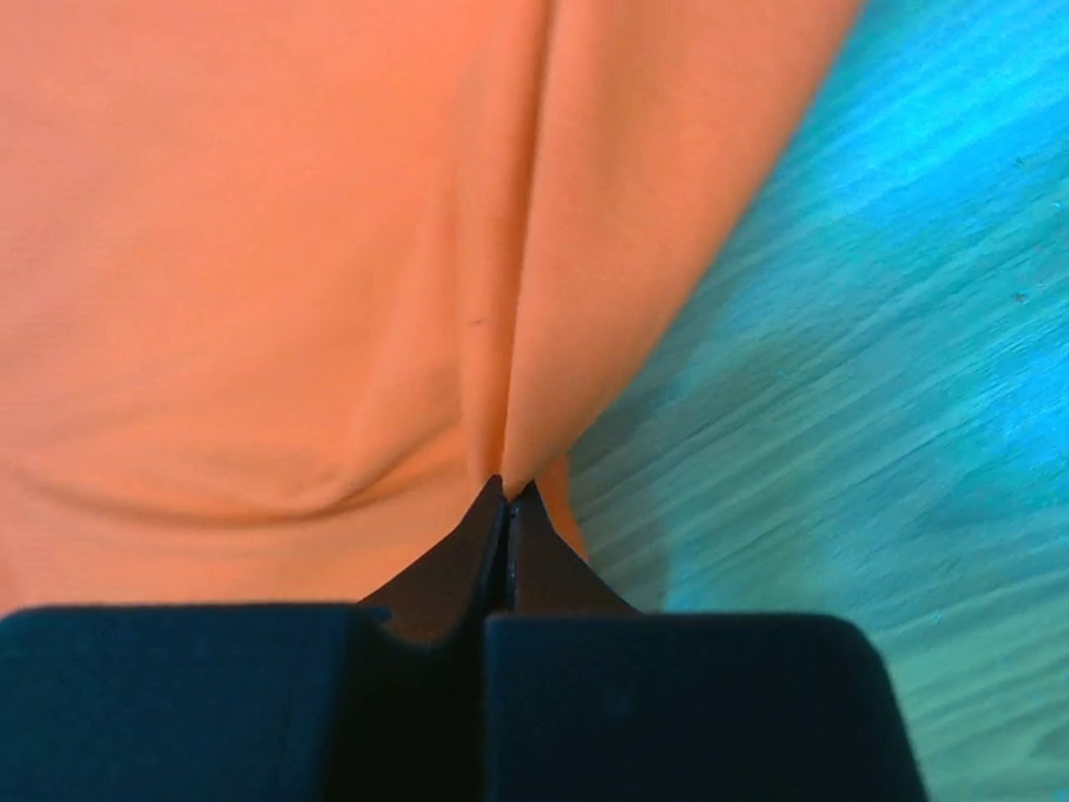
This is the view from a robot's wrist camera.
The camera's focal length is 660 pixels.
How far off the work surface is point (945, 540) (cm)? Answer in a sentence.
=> Measured up from the work surface, point (945, 540) is at 0.0 cm.
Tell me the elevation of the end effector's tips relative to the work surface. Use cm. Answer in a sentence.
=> The fingertips are 5.1 cm off the work surface.
